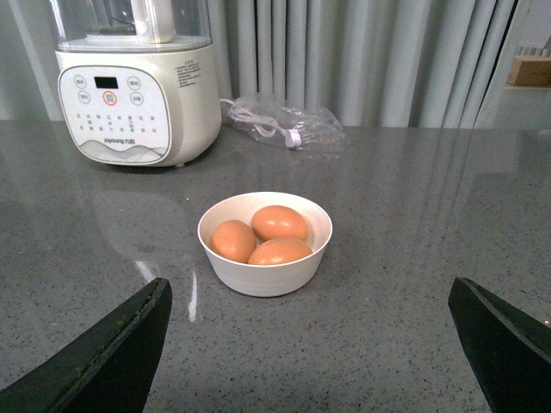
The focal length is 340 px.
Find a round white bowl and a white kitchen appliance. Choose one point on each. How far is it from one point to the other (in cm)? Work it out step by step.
Round white bowl: pixel (251, 280), depth ~ 27.1 cm
White kitchen appliance: pixel (136, 83), depth ~ 42.4 cm
Difference in the image plane ~ 26.3 cm
Depth difference = 42.4 - 27.1 = 15.3 cm
Total distance = sqrt(difference in the image plane**2 + depth difference**2) = sqrt(26.3**2 + 15.3**2) = 30.4 cm
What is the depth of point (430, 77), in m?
0.68
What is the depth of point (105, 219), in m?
0.39
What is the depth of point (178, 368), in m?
0.23
